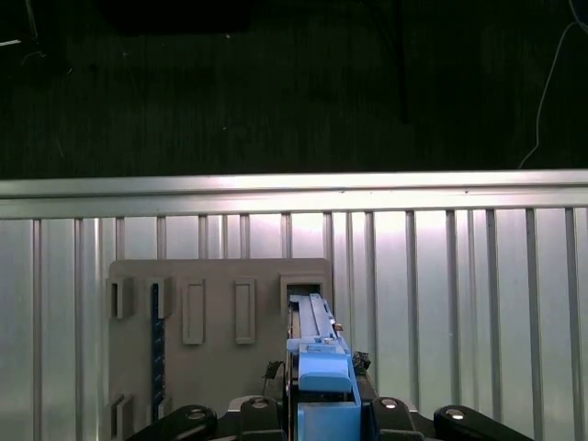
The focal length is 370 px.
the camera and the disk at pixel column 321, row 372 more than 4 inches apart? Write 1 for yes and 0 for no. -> 1
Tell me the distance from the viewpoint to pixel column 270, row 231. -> 13.7 inches
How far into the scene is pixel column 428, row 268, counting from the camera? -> 13.8 inches
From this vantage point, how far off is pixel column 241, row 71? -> 45.6 inches
